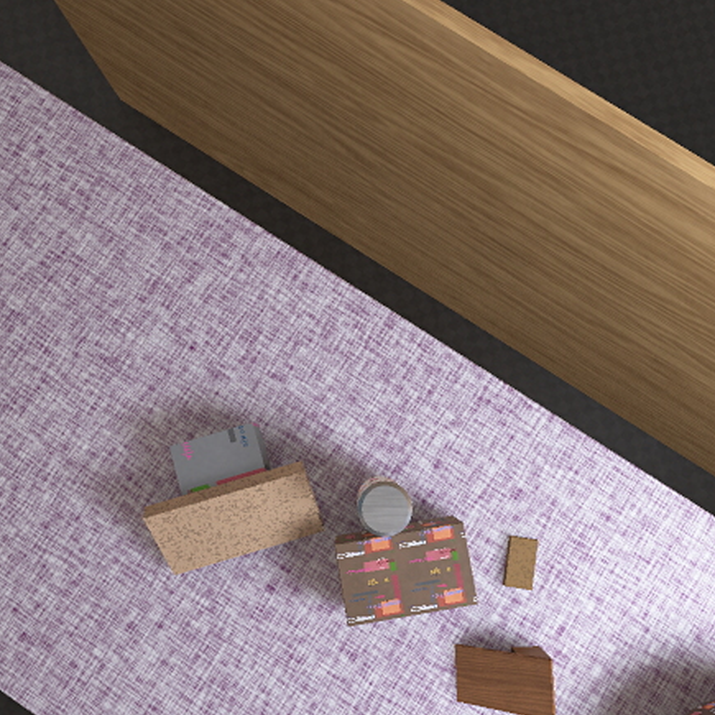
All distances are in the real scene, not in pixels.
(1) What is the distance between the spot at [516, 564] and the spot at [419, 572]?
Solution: 0.133 m
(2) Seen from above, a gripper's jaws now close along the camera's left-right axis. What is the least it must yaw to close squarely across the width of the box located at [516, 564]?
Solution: 7 deg
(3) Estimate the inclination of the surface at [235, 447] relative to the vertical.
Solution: 90 deg
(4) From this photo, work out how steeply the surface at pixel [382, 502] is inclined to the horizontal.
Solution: 0 deg
